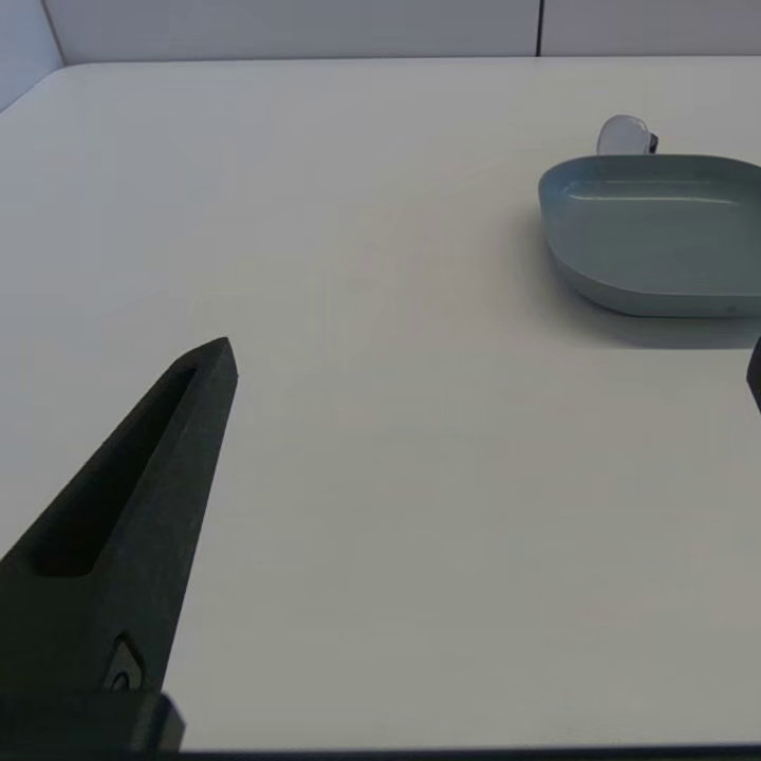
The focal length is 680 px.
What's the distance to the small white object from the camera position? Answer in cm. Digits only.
40.7
